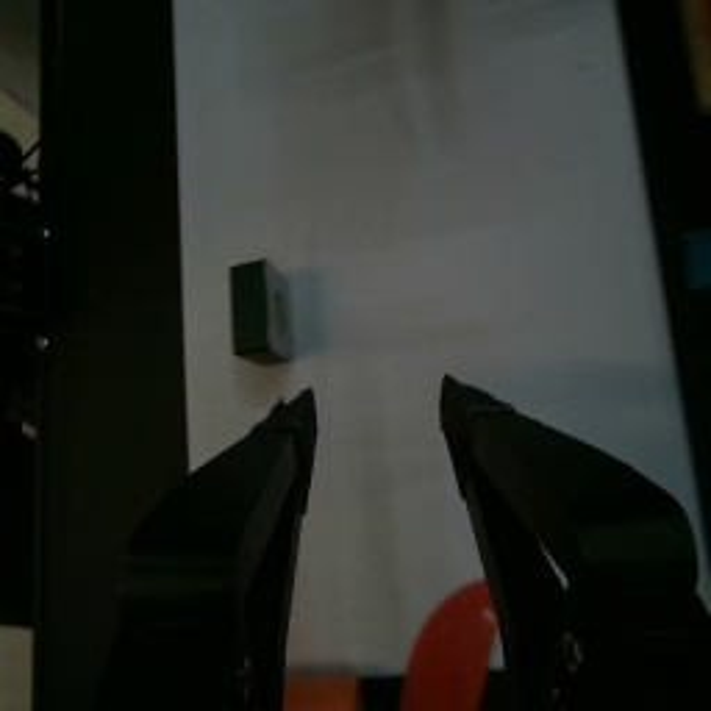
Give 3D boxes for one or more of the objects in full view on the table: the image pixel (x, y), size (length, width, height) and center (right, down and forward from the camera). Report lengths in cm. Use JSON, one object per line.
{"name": "dark green box", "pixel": [259, 293], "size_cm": [3.8, 2.4, 3.6], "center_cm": [-4.9, -1.5, 24.3]}

